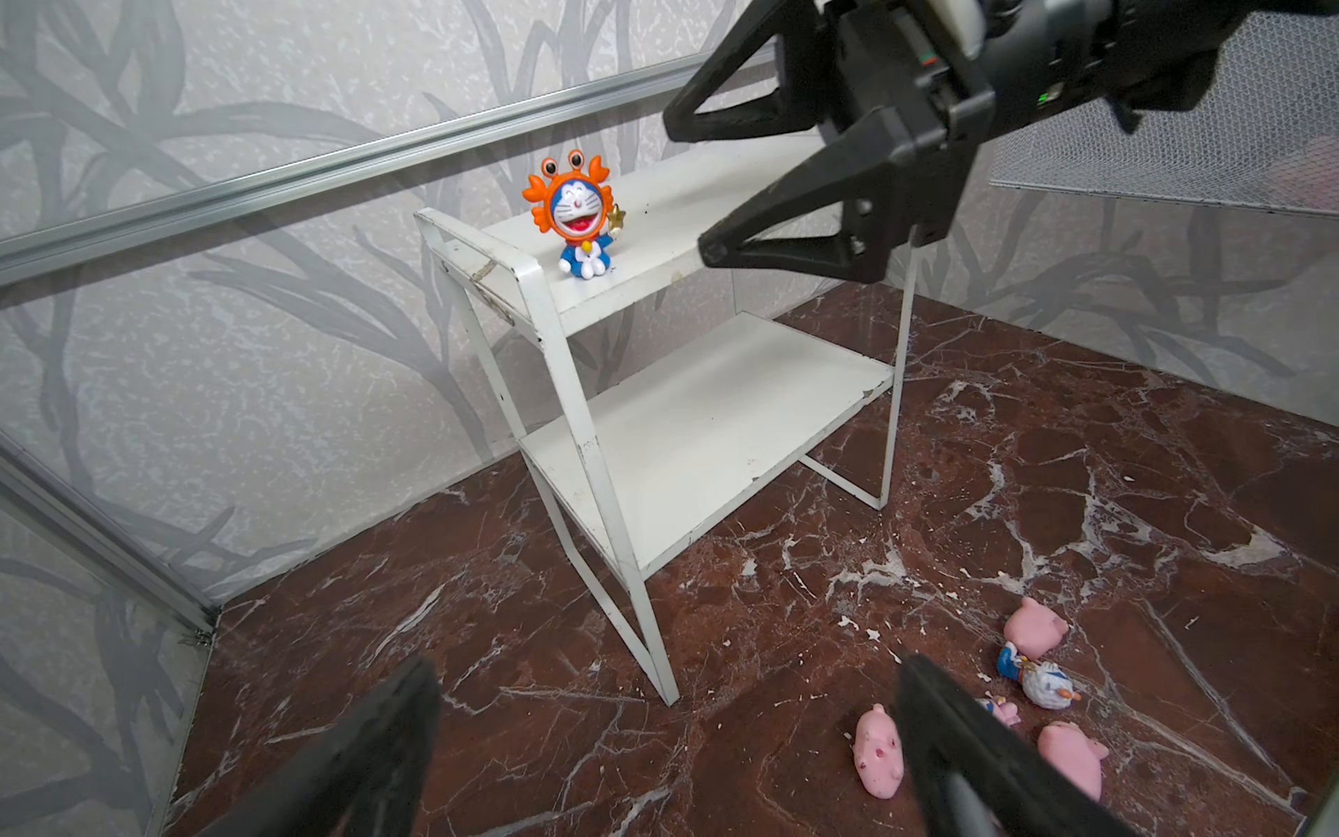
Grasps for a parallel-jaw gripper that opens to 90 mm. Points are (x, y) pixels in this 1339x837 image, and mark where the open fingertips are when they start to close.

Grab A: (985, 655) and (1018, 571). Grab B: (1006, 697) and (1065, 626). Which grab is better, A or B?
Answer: B

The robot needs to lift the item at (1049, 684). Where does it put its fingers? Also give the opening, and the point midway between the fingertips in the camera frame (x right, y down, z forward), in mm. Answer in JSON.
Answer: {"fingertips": [[994, 612], [1073, 726]], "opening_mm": 83, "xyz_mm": [281, 180, 363]}

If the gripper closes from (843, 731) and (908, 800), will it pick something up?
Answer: Yes

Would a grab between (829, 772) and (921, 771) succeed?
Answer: Yes

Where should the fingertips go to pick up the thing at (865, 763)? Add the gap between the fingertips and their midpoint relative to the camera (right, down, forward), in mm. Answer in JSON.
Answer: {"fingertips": [[838, 762], [903, 755]], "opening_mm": 46, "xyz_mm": [146, 230, 337]}

